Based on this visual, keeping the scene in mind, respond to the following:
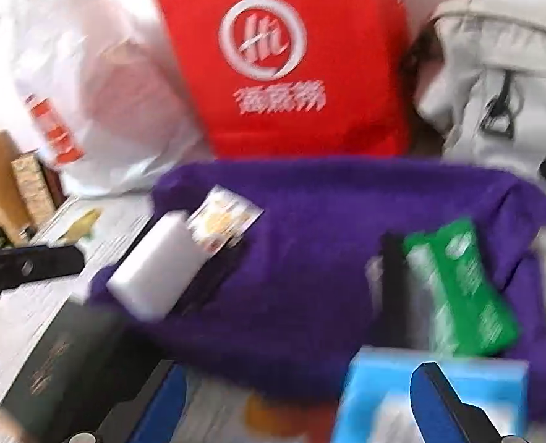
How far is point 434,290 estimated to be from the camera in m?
0.242

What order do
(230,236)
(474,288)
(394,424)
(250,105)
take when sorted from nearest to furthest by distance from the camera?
(394,424)
(474,288)
(230,236)
(250,105)

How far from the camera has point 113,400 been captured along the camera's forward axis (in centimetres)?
22.3

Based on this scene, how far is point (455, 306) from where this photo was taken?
0.222m

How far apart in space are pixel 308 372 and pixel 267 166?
0.763 ft

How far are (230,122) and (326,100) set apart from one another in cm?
12.2

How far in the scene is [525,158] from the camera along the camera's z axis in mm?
279

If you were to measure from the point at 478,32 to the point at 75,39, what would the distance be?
392 mm

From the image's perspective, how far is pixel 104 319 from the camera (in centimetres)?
24.1

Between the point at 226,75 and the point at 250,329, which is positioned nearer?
the point at 250,329

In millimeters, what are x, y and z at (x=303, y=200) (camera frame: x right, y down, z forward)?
(30, -21, 376)

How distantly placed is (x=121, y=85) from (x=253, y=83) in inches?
6.18

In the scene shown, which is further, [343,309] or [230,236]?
[230,236]

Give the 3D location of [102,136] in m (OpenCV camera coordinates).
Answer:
(-0.196, -0.102, 0.402)

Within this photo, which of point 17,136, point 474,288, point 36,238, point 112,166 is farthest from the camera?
point 17,136

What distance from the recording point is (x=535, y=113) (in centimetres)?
25.7

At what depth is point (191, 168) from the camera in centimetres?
42.1

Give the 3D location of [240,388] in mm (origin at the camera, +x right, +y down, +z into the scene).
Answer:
(-23, 114, 242)

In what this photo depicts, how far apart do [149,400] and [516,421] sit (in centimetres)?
15.3

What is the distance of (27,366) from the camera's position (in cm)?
22.5

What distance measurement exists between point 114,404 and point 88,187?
0.355 m

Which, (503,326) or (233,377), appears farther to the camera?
(233,377)

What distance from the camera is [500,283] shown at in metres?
0.228
